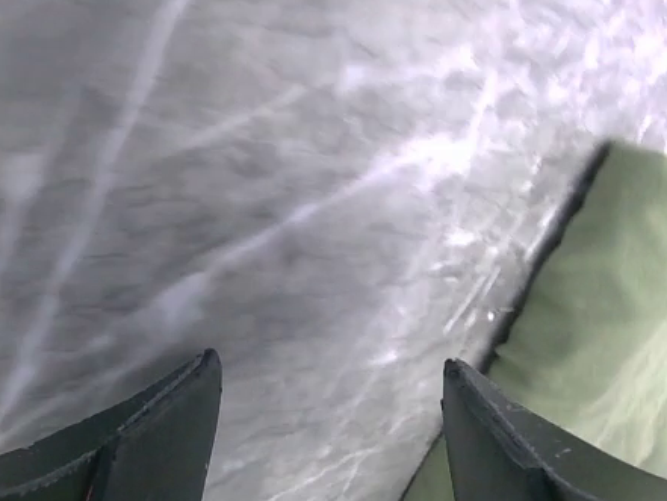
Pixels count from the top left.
Query: camera to point (623, 398) distance pls
Roughly is fine.
Result: Approximately 0.23 m.
Query: what depth is point (354, 351) at
Roughly is fine.
Result: Roughly 0.18 m.
Query: depth of point (153, 344)
Roughly is fine.
Result: 0.14 m from the camera.
Query: Straight-line distance, point (309, 453) to point (354, 351)? Roughly is fine.
Result: approx 0.04 m
Query: Order point (179, 339) and point (266, 6) by distance to the camera: which is closest?
Result: Point (266, 6) is the nearer one.
Query: What's the camera-distance offset of point (309, 453) beyond point (153, 345)? Roughly is fine.
Result: By about 0.05 m.
Query: What's the 3D distance point (266, 6) to point (179, 339)? Roughly is fine.
Result: Around 0.08 m.
